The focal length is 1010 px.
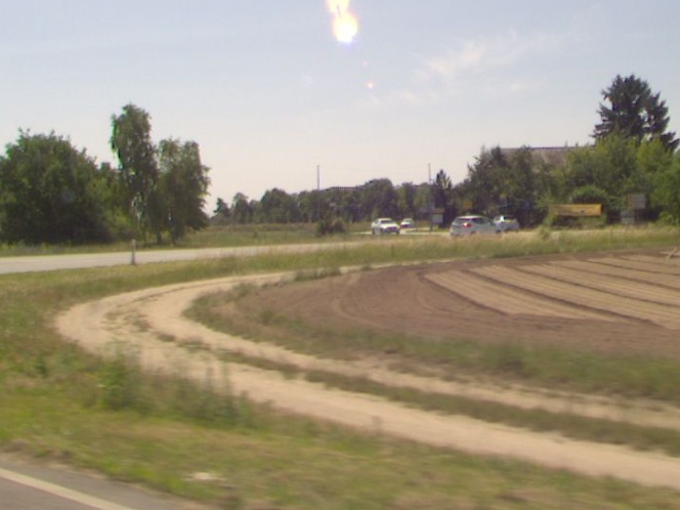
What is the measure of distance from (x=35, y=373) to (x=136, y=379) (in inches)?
173

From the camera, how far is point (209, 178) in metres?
75.2

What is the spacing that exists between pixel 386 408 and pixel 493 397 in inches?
46.8

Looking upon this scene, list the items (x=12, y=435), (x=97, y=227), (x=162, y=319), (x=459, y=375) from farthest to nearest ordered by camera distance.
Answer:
(x=97, y=227) → (x=162, y=319) → (x=459, y=375) → (x=12, y=435)

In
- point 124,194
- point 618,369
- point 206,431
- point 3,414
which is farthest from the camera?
point 124,194

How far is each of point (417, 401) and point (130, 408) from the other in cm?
292

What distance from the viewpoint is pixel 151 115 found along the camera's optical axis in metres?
74.4

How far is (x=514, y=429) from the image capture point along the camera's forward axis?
9.29m

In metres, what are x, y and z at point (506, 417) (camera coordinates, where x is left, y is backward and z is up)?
(-1.62, -9.60, -1.49)

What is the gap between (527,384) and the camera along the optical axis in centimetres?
1171

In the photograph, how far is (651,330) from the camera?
16.2m

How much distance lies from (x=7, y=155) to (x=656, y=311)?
67.0 metres

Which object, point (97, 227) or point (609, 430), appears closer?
point (609, 430)

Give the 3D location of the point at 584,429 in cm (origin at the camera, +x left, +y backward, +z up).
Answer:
(-218, -885, -150)

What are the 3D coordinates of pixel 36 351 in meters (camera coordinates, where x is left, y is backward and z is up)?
(4.13, -14.08, -1.28)

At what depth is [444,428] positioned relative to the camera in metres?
9.40

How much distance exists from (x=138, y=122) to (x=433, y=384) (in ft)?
210

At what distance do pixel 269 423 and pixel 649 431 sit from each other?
3267 mm

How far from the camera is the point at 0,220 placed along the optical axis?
77.9 m

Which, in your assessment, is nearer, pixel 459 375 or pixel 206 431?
pixel 206 431

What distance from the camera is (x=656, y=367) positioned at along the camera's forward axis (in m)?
10.9

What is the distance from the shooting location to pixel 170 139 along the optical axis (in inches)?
2941

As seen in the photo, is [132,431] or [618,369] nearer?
[132,431]
